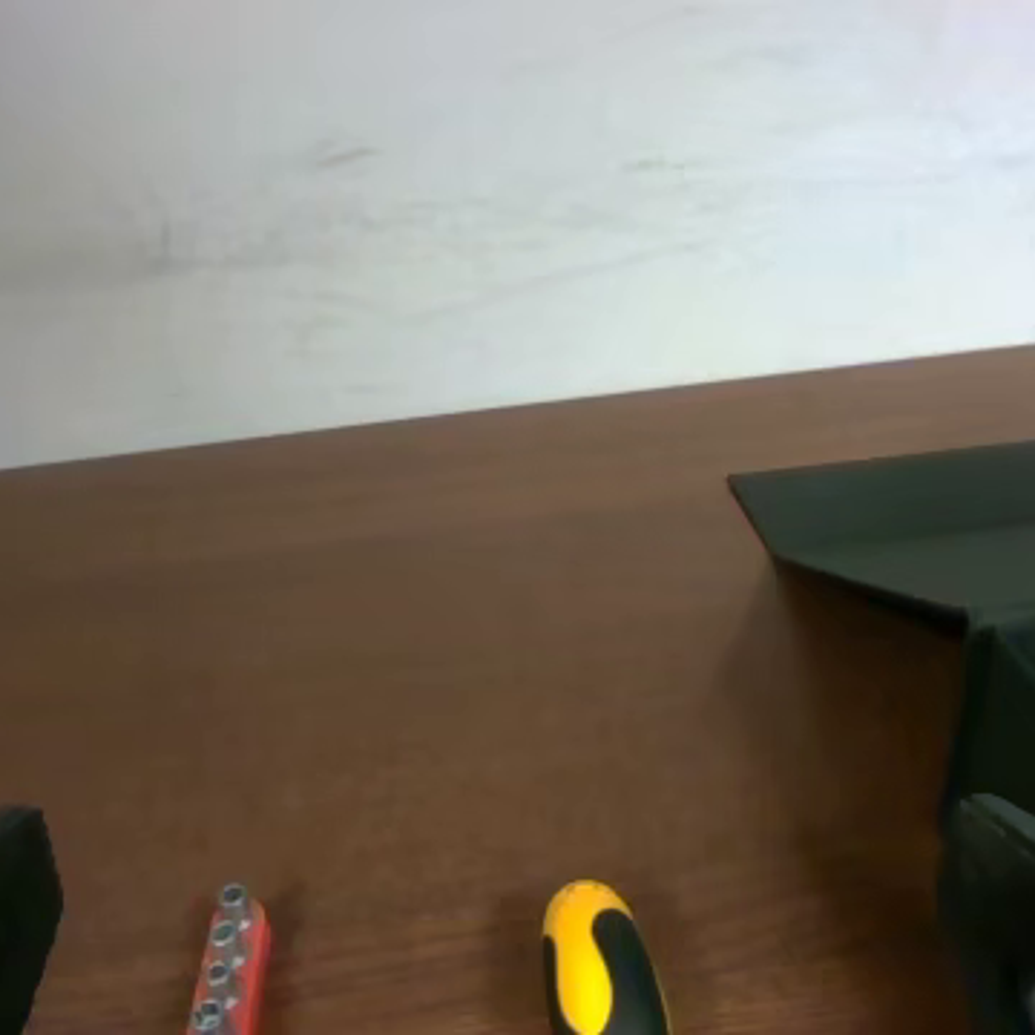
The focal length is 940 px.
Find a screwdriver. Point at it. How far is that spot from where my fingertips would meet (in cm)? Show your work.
Where the fingertips would meet: pixel (494, 850), depth ≈ 9.5 cm
Screwdriver: pixel (605, 993), depth ≈ 23.3 cm
Ahead = object depth - fingertip depth = 23.3 - 9.5 = 13.8 cm
Right of the fingertips ≈ 2.6 cm
Down from the fingertips ≈ 8.5 cm
Distance = √(ahead² + right² + down²) = √(13.8² + 2.6² + 8.5²) = 16.4 cm
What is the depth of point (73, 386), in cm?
61.1
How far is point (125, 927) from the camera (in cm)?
30.0
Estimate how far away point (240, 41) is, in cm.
52.1
